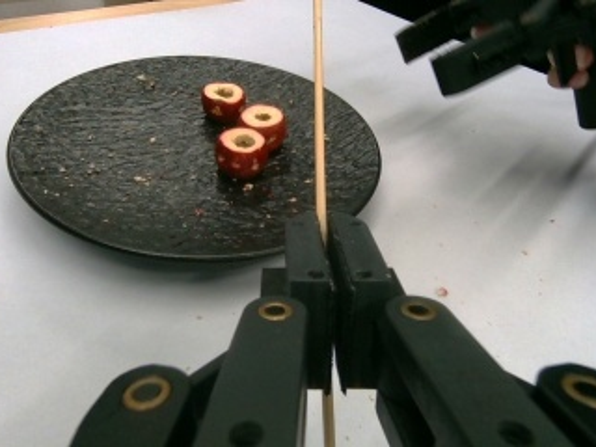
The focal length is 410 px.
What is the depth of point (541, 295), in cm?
21.0
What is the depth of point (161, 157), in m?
0.237
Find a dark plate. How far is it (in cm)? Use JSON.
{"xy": [114, 174], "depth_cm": 21.9}
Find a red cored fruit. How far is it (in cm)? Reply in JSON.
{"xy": [222, 94], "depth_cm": 27.6}
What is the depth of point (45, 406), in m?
0.142
